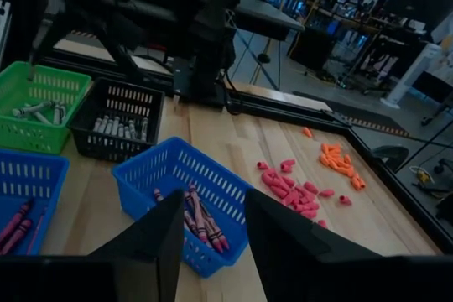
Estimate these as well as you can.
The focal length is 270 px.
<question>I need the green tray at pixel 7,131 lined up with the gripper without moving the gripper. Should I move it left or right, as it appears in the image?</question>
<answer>Right</answer>
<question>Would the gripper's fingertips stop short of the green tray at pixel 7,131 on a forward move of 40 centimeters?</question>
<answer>No</answer>
